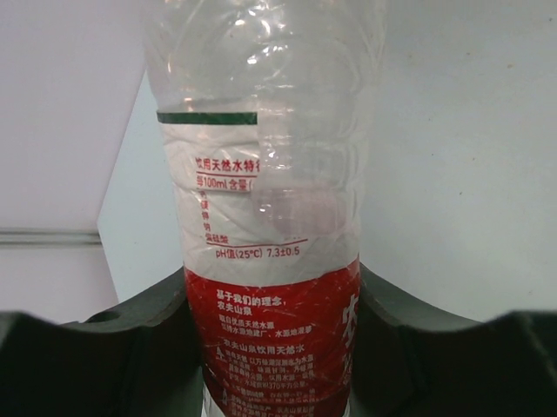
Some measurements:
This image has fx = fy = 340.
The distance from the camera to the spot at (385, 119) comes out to 26 cm.
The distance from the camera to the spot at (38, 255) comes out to 71 cm.
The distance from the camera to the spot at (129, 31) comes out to 59 cm.
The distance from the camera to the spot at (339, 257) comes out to 8 cm.
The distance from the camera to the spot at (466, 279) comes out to 21 cm.
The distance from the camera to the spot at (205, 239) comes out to 7 cm.
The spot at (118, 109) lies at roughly 66 cm from the camera.
